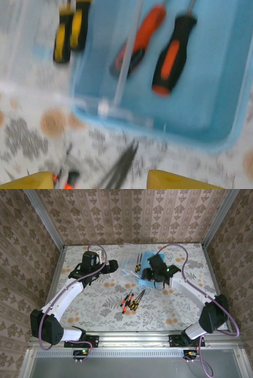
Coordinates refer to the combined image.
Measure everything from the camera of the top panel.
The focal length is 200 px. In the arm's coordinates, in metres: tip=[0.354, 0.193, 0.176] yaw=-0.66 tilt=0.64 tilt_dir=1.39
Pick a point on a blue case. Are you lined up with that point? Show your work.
Blue case: at (218, 75)
Spot straight below the gripper: (142, 148)
Gap right in the picture ≈ 0.090 m
Gap up in the picture ≈ 0.083 m
Picture right, in the arm's axes = (cos(yaw), sin(yaw)) = (cos(-0.66), sin(-0.66)) = (0.790, -0.613)
Picture up, in the arm's axes = (-sin(yaw), cos(yaw)) = (0.613, 0.790)
Move = gap right × picture right + gap up × picture up = 0.090 × (0.790, -0.613) + 0.083 × (0.613, 0.790) = (0.122, 0.010) m
Target = tip + move = (0.354, 0.193) + (0.122, 0.010) = (0.476, 0.203) m
Length of the move = √(0.122² + 0.010²) = 0.122 m
Lined up (within 0.02 m)? 0.122 ≥ 0.02, so no
